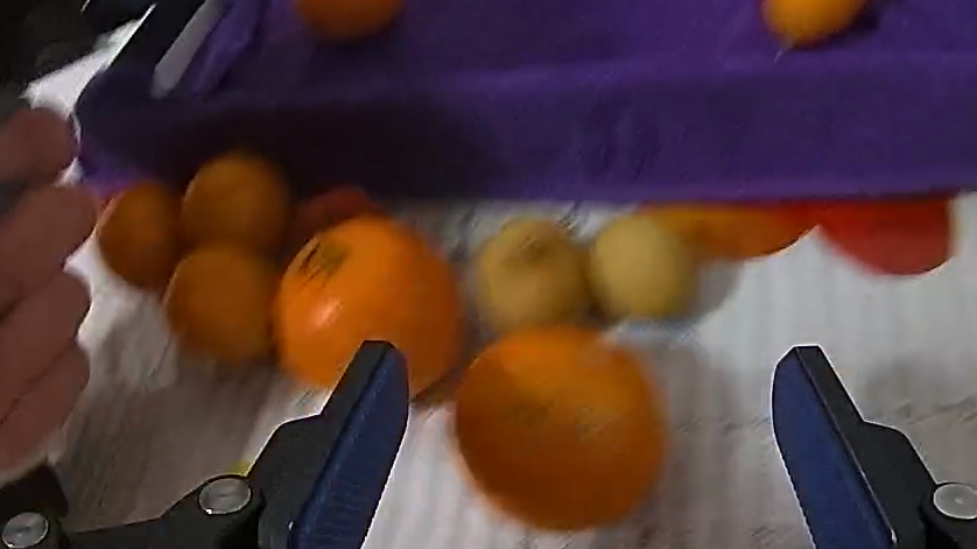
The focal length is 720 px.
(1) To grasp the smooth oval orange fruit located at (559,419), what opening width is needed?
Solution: 3.7 cm.
